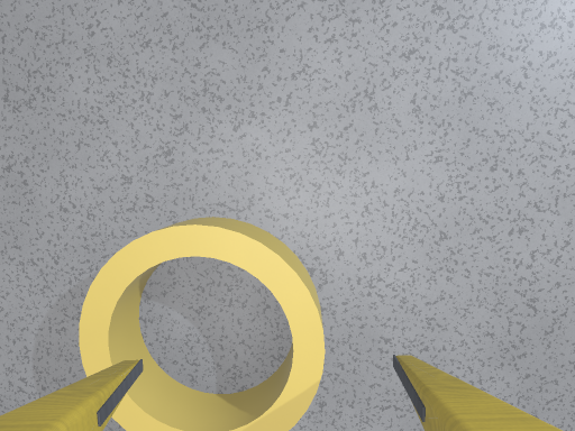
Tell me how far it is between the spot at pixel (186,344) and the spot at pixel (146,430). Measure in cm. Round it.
About 4 centimetres
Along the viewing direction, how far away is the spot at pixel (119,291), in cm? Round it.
About 13 centimetres
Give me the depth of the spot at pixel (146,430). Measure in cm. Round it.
About 13 centimetres
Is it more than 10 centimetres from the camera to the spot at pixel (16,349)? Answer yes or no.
Yes
